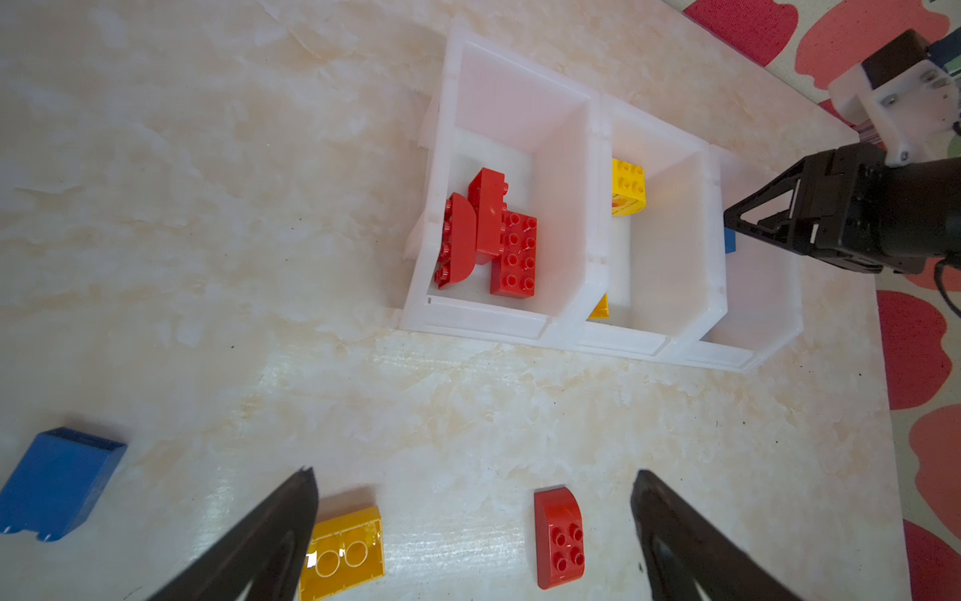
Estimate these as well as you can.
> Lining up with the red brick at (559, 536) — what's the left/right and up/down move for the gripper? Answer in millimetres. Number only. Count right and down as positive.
[67, 183]
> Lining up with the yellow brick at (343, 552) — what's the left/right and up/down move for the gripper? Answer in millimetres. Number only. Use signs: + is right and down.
[-77, 132]
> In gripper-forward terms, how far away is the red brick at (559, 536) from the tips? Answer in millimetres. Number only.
91
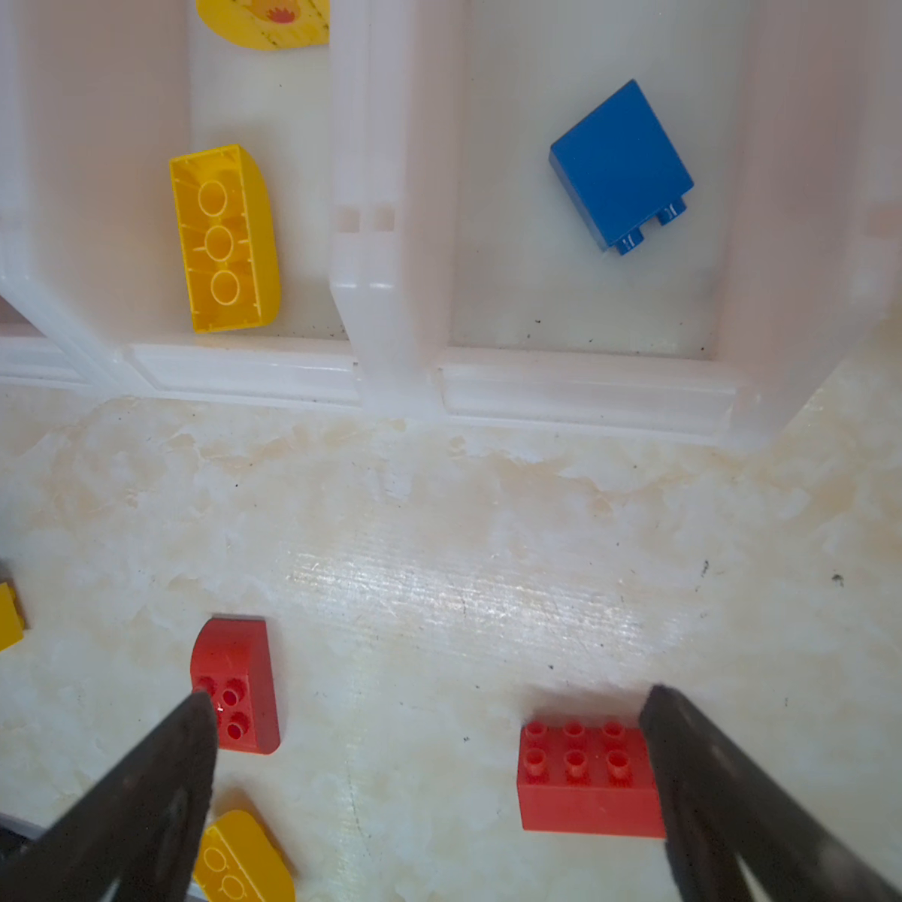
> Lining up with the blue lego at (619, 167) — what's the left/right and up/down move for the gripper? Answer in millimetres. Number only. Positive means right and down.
[66, -85]
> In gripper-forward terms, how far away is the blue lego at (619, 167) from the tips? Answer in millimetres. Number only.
127
